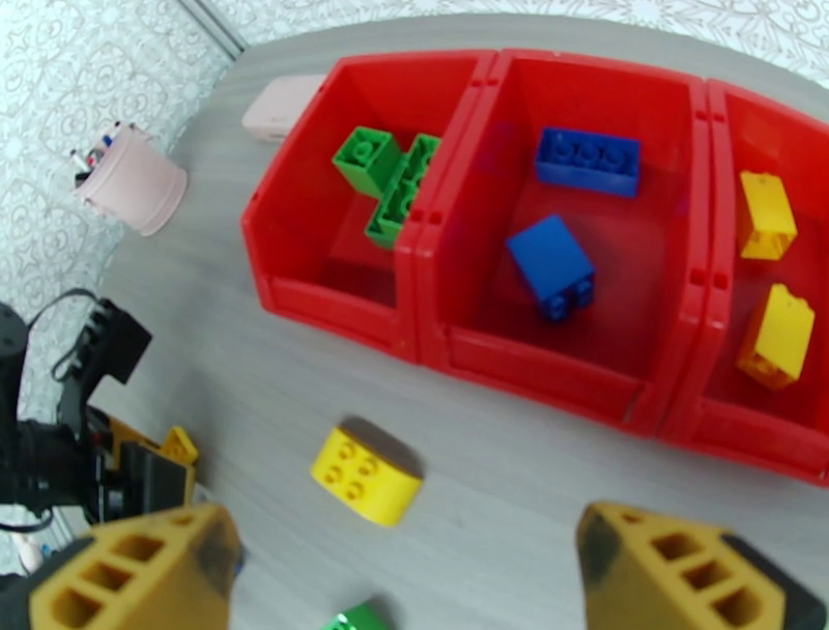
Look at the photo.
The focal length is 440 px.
If the wrist camera were remounted upside down, on which side of the blue lego at column 585, row 161 would the gripper show up in its photos, right or left?

Right.

To crop this photo so the yellow lego at column 364, row 480 is cut out but the blue lego at column 585, row 161 stays in, which side should be trimmed: left or right?

Left.

